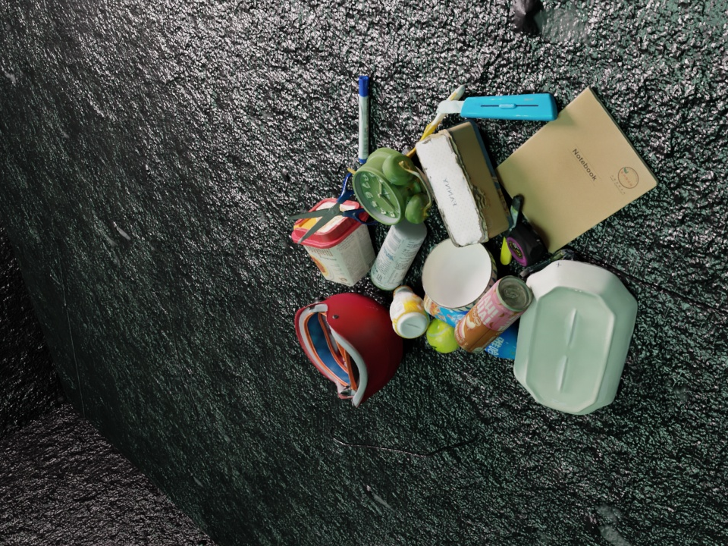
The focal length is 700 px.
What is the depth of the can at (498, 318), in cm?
101.1
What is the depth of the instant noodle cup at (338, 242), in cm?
122.9
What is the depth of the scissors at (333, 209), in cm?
114.3
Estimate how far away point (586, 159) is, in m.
0.916
